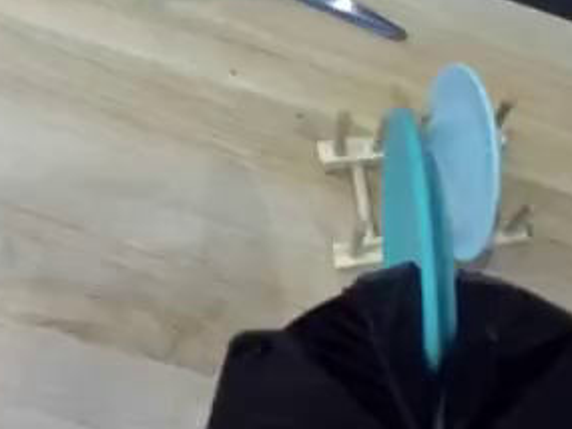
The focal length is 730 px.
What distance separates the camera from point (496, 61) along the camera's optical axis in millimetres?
509

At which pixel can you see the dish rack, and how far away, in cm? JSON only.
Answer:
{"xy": [364, 195], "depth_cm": 47.3}

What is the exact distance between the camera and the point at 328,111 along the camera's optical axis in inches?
19.73

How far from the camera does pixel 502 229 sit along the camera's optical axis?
1.501 feet

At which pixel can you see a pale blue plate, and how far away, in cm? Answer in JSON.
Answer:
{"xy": [468, 155], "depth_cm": 39.5}

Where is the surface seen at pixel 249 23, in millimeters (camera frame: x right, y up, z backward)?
(-23, 131, -521)

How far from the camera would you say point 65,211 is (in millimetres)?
485

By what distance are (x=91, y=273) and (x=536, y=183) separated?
0.953ft

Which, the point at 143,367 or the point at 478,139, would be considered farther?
the point at 143,367

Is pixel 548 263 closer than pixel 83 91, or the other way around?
pixel 548 263

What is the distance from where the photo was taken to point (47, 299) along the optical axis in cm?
46.9

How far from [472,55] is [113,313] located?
0.29 m

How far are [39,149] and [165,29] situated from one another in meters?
0.11

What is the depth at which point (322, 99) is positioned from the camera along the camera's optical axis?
50.3 centimetres

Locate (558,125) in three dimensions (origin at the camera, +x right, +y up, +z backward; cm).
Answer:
(19.1, 6.4, -49.4)

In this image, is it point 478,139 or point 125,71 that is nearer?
point 478,139

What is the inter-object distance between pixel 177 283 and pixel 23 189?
0.364 feet

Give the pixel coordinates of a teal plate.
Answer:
[406, 227]

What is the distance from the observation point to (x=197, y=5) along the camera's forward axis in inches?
20.67

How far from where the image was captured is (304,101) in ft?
1.65
